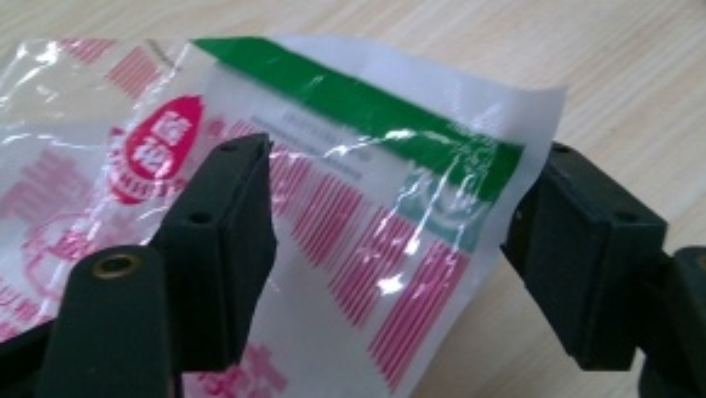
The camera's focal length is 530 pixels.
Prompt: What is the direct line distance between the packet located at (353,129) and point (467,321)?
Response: ~6 cm

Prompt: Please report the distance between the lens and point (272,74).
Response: ~12 cm

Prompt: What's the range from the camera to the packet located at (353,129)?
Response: ~11 cm

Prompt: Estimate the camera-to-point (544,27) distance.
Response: ~16 cm

